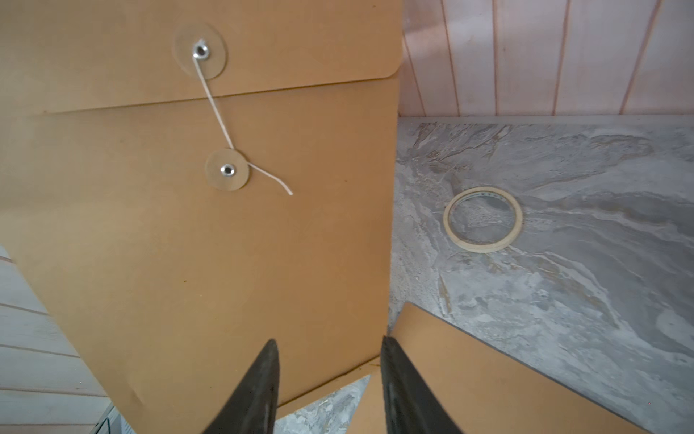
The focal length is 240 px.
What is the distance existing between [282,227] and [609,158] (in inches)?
15.61

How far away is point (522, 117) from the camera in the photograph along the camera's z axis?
0.400m

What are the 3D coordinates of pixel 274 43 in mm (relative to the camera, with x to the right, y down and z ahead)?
(-40, -89, 130)

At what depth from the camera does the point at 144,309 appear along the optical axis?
15.5 centimetres

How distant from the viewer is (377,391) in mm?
309

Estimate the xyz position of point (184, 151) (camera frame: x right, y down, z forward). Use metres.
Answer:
(-0.093, -0.035, 0.133)

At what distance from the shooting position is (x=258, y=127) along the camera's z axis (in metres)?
0.143

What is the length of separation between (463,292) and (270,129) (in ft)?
0.969

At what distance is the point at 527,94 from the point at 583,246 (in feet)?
0.827

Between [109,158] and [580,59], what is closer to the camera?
[109,158]

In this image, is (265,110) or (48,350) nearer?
(265,110)

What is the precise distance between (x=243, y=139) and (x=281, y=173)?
3.0 centimetres

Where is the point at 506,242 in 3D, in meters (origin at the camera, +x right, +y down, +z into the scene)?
(0.198, 0.029, 0.316)

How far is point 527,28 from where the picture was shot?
346 millimetres

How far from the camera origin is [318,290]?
0.670 ft

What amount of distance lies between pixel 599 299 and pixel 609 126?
0.216 m

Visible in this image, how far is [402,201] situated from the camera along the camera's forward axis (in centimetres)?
43.8

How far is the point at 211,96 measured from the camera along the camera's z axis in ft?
0.420

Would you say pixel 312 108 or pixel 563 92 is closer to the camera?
pixel 312 108

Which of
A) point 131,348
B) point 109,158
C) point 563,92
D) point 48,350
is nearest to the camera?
point 109,158

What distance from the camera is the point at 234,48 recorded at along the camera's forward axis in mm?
124

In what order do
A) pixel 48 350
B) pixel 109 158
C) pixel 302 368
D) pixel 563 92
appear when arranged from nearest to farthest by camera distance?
pixel 109 158
pixel 302 368
pixel 563 92
pixel 48 350

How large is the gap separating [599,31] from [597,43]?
0.014m
